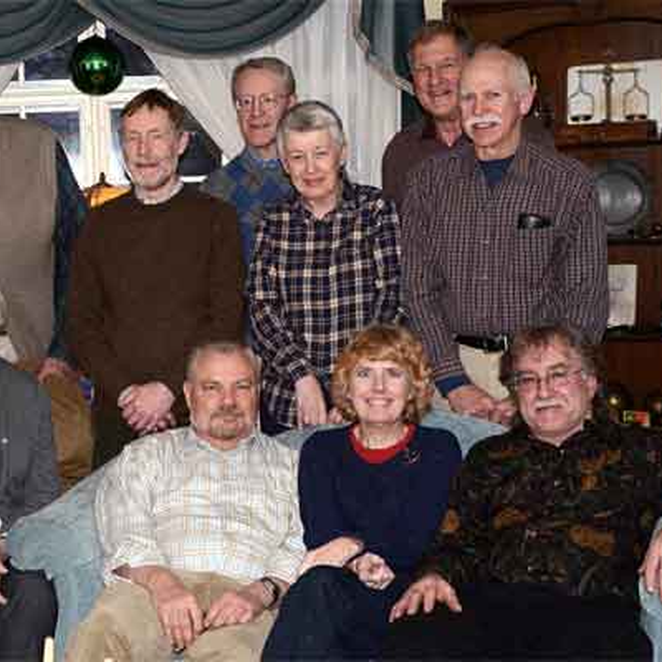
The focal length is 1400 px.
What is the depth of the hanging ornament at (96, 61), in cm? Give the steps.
Endpoints: (96, 34), (96, 95)
Physical span: about 23.7 cm
Span in pixels = 95 - 34 = 61 px
Distance = focal length * physical span / span in pixels = 1400 * 23.7 / 61 = 543.9 cm
